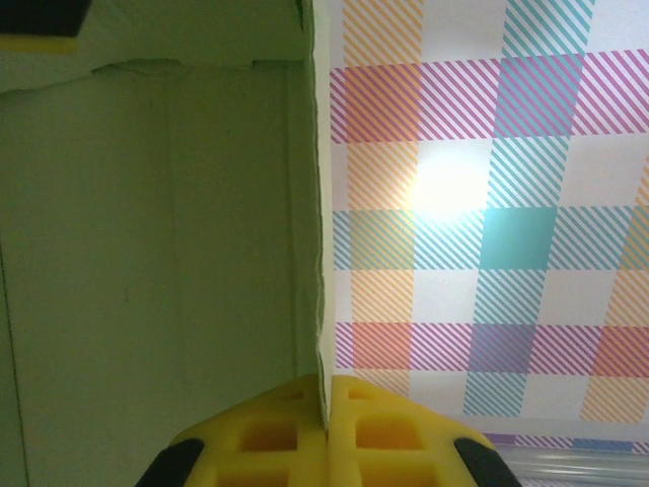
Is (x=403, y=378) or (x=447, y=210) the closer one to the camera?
(x=447, y=210)

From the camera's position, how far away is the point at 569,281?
1.754ft

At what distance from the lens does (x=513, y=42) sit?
433 mm

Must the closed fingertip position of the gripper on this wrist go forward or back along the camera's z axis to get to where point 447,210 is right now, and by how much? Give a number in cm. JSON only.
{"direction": "forward", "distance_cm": 42.2}

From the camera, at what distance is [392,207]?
522 millimetres

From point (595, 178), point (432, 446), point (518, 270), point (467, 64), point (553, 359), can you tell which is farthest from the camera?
point (553, 359)

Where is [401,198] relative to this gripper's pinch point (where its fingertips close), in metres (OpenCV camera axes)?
(0.104, -0.095, 0.423)

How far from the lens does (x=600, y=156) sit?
1.539 ft

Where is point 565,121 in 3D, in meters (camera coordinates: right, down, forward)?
(0.285, -0.144, 0.458)

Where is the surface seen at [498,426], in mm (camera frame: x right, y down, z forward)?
(292, 297, 645)

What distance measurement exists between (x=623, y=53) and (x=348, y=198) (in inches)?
13.33

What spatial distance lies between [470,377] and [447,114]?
1.303 ft

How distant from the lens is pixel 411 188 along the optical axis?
0.509 m

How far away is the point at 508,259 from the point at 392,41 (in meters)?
0.314

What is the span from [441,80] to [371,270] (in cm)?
25.7

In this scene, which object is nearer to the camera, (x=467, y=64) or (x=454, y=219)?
(x=467, y=64)

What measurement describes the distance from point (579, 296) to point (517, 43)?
341 mm

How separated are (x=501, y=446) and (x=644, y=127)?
0.507 m

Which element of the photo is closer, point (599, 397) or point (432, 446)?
point (432, 446)

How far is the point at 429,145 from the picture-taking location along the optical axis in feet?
1.596

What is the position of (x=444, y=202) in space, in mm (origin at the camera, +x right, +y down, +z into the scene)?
(161, -55, 512)

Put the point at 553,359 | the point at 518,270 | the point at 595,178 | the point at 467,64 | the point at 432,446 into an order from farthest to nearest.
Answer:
the point at 553,359, the point at 518,270, the point at 595,178, the point at 467,64, the point at 432,446

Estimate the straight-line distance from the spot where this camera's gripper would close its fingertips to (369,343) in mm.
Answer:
535

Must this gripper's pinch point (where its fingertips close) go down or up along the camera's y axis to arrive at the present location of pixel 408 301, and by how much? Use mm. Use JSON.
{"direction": "down", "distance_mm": 47}

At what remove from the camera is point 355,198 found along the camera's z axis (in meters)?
0.521

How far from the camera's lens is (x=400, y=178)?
1.658 feet

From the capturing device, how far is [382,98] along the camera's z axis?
47.0 centimetres
